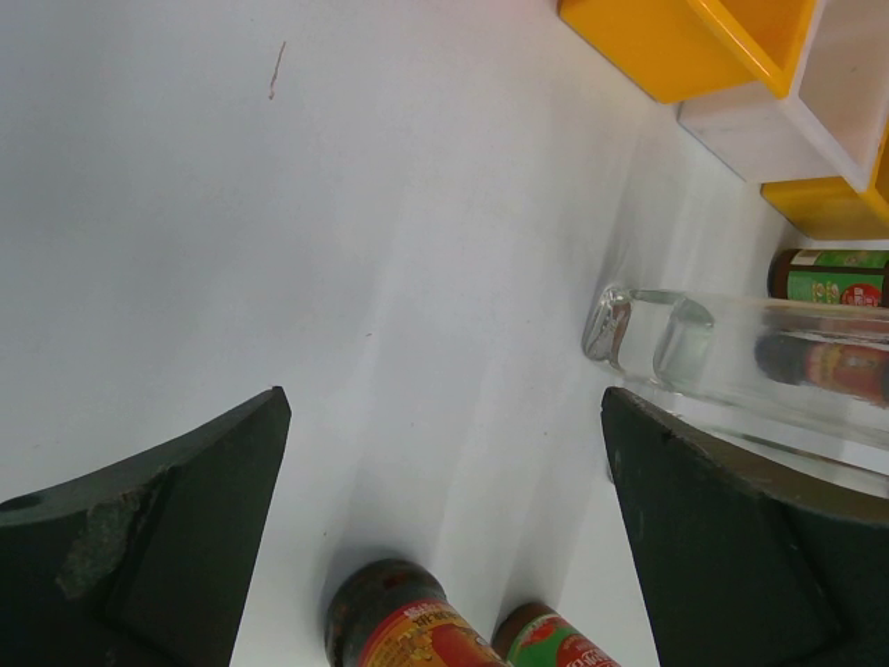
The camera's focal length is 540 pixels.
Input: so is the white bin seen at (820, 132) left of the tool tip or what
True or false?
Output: False
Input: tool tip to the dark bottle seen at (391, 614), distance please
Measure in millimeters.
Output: Something like 150 mm.
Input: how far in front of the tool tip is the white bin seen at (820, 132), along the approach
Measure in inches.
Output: Approximately 8.9 in.
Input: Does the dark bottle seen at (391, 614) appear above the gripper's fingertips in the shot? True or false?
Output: False.
